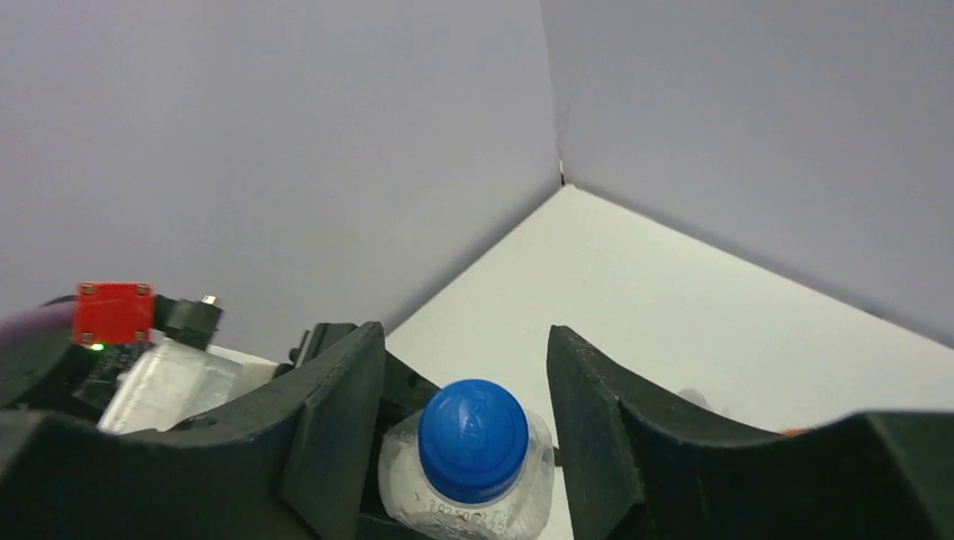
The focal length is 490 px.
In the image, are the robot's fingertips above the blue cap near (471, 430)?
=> Yes.
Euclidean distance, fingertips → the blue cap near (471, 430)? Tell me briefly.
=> Measured from the fingertips, the blue cap near (471, 430) is 0.031 meters away.
